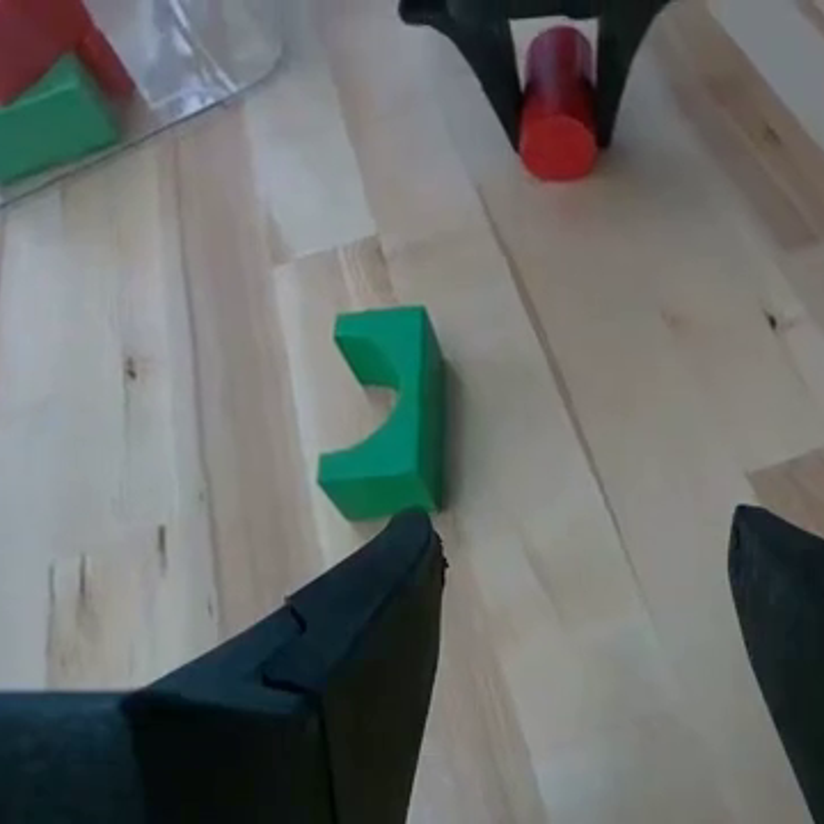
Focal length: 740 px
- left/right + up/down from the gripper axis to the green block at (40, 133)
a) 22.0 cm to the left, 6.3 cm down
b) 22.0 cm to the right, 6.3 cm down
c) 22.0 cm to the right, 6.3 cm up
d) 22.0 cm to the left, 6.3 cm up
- d)
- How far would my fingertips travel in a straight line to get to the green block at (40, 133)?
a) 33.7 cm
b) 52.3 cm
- a)
